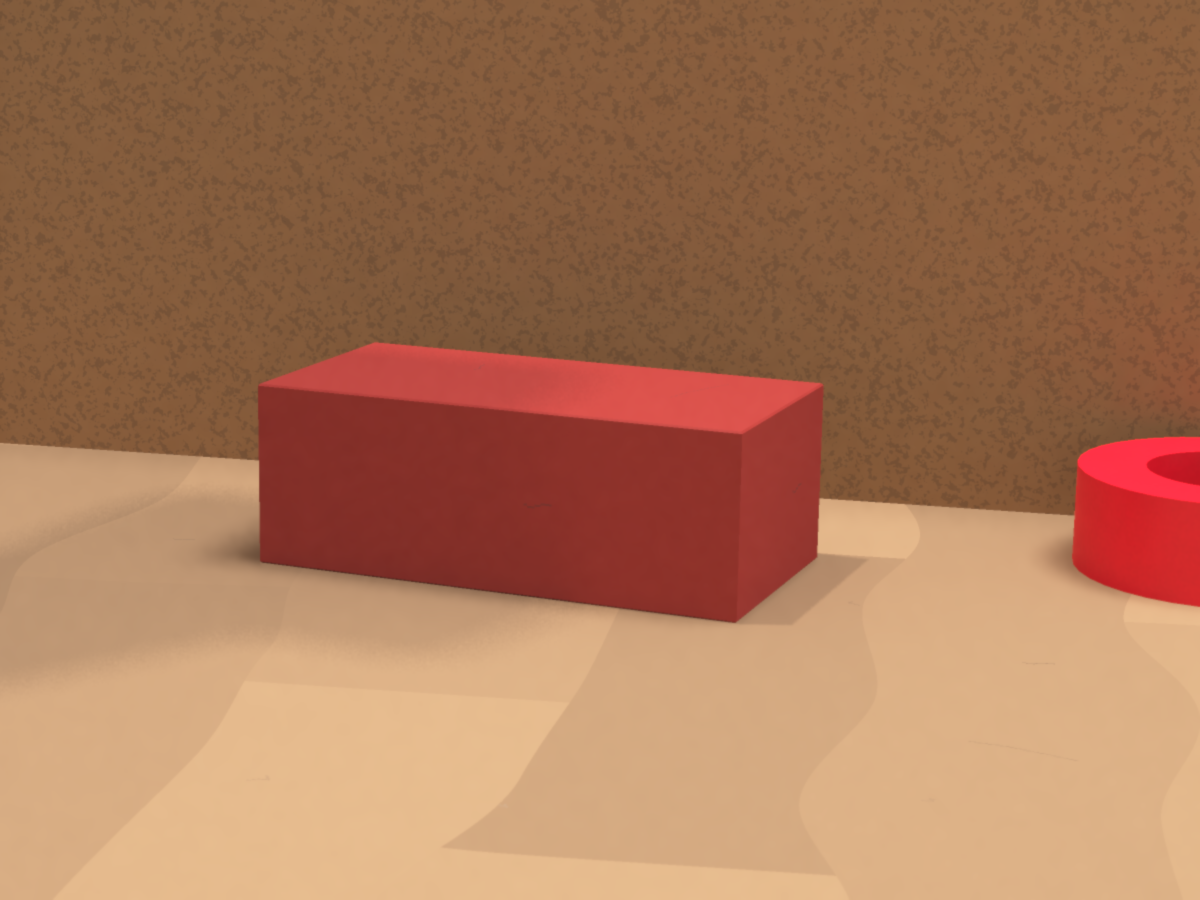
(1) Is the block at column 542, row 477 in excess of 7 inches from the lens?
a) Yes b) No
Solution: a) Yes
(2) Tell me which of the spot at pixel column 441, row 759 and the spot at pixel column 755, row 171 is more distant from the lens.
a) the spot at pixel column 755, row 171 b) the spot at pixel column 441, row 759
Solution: a) the spot at pixel column 755, row 171
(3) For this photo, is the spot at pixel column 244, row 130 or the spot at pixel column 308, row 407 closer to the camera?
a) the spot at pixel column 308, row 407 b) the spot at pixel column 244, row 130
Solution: a) the spot at pixel column 308, row 407
